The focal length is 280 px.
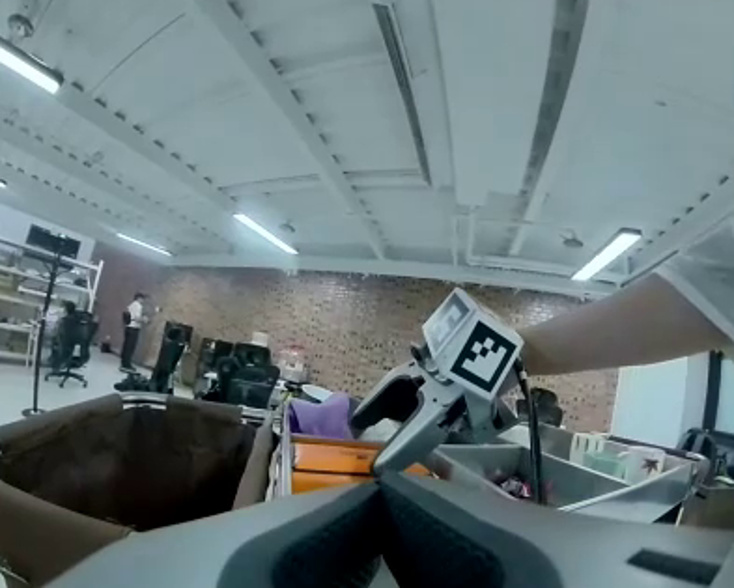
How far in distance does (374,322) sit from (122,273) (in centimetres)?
476.5

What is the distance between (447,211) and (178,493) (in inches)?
125.71

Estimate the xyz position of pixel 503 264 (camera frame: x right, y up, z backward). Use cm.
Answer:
(176.4, 42.5, -347.6)

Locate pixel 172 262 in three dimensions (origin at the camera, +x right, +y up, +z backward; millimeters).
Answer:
(-3740, 709, -4931)

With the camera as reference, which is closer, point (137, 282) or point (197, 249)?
point (197, 249)

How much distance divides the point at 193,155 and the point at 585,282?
4.986 m

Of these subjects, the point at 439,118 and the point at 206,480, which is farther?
the point at 439,118

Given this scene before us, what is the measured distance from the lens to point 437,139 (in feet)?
5.898

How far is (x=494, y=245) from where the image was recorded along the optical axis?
346.7 centimetres

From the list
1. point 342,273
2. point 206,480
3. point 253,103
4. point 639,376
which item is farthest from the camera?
point 342,273

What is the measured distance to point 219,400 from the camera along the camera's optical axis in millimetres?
2084

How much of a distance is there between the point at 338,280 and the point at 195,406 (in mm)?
3939

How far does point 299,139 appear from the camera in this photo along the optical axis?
206.5 cm

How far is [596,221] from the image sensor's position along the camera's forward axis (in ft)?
7.961

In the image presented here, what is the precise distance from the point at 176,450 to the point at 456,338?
1.856 ft

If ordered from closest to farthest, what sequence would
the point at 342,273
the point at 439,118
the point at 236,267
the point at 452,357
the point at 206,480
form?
the point at 452,357 < the point at 206,480 < the point at 439,118 < the point at 342,273 < the point at 236,267

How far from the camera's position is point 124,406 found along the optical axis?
396mm

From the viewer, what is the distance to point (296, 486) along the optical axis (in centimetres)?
21.5

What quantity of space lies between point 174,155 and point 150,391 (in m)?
2.502

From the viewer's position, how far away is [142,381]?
7.860 feet

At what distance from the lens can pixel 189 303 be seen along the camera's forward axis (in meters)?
5.026

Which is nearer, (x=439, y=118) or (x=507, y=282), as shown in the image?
(x=439, y=118)

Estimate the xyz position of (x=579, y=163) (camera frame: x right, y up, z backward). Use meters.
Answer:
(1.667, 1.106, -1.870)
